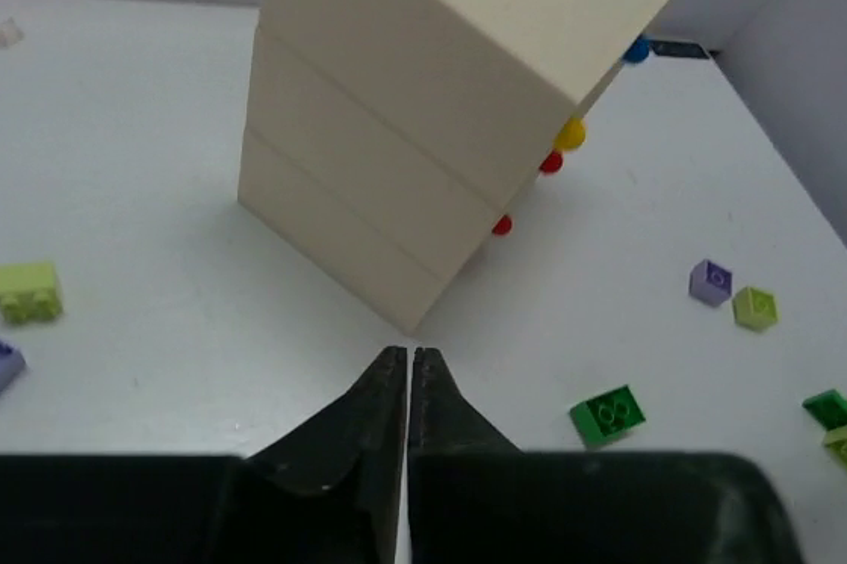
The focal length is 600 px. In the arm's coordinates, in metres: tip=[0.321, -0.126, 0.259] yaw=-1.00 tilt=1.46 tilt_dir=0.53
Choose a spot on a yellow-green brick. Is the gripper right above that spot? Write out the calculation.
Yellow-green brick: at (24, 291)
Spot straight below the gripper: (277, 538)
Error right in the image ~ -0.167 m
Error up in the image ~ 0.117 m
Image right, in the arm's axes = (cos(yaw), sin(yaw)) = (cos(-1.00), sin(-1.00)) = (0.540, -0.841)
Image up, in the arm's axes = (-sin(yaw), cos(yaw)) = (0.841, 0.540)
Move = error right * image right + error up * image up = -0.167 * (0.540, -0.841) + 0.117 * (0.841, 0.540) = (0.008, 0.204) m
Target = tip + move = (0.321, -0.126) + (0.008, 0.204) = (0.329, 0.078) m
Length of the move = sqrt(0.008**2 + 0.204**2) = 0.204 m
Lined up (within 0.02 m)? 0.204 >= 0.02, so no
